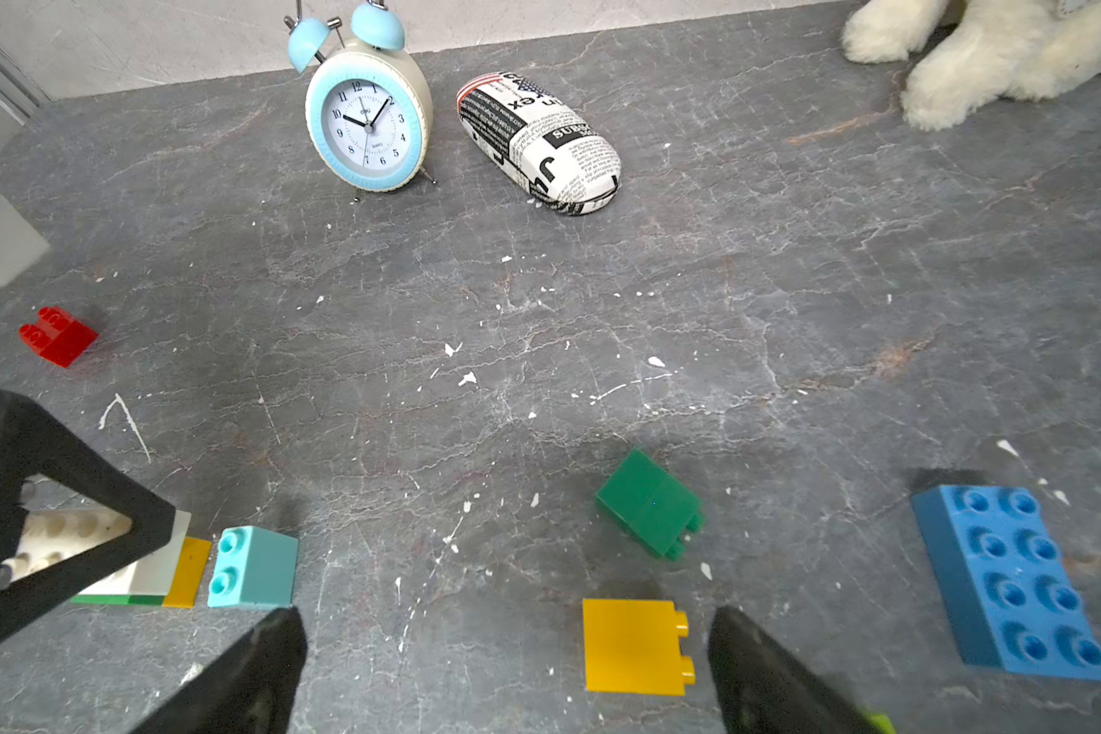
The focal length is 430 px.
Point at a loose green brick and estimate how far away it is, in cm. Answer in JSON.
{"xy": [648, 506], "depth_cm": 20.0}
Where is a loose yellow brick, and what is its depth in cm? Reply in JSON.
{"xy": [631, 646], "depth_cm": 17.7}
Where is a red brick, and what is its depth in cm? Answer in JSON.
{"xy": [58, 333], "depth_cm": 30.9}
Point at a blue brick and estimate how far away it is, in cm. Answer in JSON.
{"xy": [1010, 583], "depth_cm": 16.1}
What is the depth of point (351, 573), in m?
0.223
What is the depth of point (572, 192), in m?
0.278
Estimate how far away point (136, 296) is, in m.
0.342
